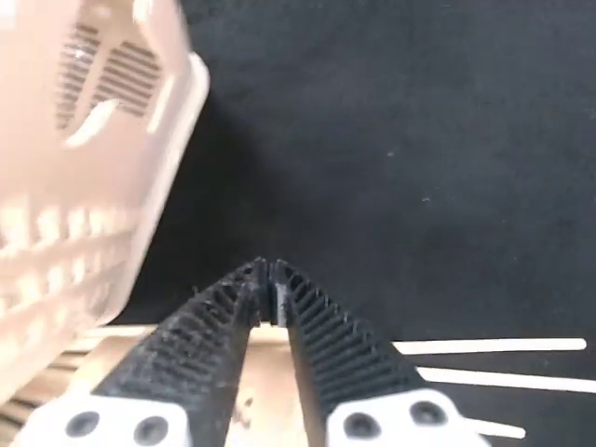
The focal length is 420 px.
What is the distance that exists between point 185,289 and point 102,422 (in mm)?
142

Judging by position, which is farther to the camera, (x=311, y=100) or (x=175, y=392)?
(x=311, y=100)

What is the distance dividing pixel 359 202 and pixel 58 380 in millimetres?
169

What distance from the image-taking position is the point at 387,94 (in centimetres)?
21.6

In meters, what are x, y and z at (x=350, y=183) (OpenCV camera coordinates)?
(0.030, -0.017, 0.215)

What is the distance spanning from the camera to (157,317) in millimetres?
211

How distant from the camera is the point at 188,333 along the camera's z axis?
0.324 feet

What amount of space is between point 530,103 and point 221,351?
0.205 metres

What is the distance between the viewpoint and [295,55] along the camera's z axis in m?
0.215

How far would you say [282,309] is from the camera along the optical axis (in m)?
0.122

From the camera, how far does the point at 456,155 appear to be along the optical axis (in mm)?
217

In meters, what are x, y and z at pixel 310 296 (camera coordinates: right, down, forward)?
(0.005, 0.022, 0.116)

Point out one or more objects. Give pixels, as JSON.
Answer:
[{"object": "basket", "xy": [84, 205]}]

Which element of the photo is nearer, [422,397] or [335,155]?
[422,397]

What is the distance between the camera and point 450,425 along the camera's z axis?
0.074m

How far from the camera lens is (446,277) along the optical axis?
0.709 ft
